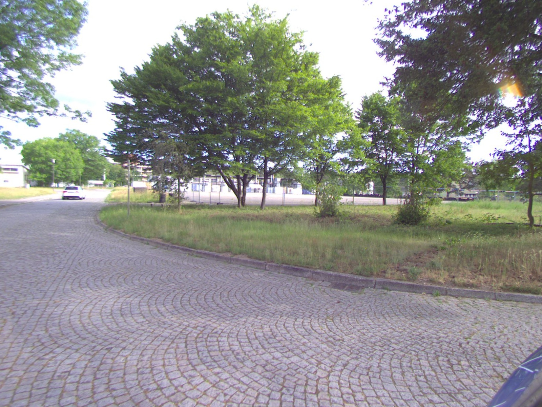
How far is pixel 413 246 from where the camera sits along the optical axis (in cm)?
830

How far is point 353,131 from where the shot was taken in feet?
77.7

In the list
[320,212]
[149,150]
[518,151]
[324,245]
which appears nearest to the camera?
[324,245]

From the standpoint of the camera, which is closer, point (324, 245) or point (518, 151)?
point (324, 245)

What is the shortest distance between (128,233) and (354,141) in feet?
55.9

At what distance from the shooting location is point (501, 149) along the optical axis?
13163mm

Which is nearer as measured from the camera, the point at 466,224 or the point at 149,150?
the point at 466,224

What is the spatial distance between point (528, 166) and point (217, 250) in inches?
525

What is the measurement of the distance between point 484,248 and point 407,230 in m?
3.30

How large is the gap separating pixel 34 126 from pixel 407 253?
1227 inches

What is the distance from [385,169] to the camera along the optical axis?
2704 cm

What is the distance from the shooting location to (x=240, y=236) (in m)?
8.95

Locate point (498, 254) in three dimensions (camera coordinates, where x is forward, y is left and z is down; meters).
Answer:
(7.05, -4.64, 1.01)

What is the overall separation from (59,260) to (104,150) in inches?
624

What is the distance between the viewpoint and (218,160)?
645 inches

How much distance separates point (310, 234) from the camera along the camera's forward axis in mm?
8871

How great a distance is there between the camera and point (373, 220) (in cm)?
1462

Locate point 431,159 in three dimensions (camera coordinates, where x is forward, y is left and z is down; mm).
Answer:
(29481, -13787, -3648)

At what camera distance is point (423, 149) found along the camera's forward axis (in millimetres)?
26418

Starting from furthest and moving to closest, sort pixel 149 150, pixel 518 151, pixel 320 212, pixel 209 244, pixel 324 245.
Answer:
pixel 149 150 > pixel 320 212 > pixel 518 151 > pixel 209 244 > pixel 324 245

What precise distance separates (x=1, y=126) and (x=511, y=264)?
30.5 meters

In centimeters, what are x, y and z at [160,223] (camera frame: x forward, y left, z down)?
(1085, 360, 63)

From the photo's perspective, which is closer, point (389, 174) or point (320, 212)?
point (320, 212)
